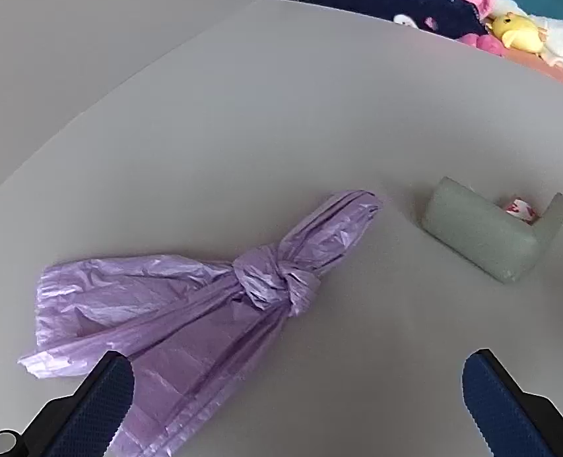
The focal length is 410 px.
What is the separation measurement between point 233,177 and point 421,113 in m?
0.15

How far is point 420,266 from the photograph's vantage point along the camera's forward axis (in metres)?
0.18

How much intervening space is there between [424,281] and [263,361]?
83mm

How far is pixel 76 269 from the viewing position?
16.5 cm

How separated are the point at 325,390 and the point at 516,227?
11.0 cm

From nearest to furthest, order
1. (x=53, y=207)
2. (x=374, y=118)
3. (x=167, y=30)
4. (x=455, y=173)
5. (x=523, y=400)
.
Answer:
(x=523, y=400) < (x=53, y=207) < (x=455, y=173) < (x=374, y=118) < (x=167, y=30)

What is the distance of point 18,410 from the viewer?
4.92 inches

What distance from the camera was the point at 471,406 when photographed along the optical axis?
95 millimetres

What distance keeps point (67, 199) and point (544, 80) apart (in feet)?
1.50

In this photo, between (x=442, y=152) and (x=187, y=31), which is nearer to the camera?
(x=442, y=152)

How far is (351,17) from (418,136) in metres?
0.24

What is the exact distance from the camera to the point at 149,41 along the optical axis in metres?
0.30

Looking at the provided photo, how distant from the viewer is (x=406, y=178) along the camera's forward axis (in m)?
0.23

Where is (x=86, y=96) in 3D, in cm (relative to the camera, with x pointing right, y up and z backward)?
(-14.1, 9.6, -25.9)

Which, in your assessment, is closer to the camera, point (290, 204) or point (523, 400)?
point (523, 400)

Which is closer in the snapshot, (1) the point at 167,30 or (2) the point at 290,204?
(2) the point at 290,204

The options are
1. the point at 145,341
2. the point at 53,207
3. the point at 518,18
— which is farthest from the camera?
the point at 518,18

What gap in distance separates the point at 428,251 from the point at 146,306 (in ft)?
0.43

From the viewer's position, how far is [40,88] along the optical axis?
215 mm

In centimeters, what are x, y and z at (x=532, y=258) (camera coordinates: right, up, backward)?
(11.6, -1.2, -16.3)

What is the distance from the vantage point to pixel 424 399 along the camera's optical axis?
0.458 ft

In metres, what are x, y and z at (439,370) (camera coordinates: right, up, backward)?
(0.064, -0.057, -0.148)

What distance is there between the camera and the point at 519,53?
116.1 centimetres
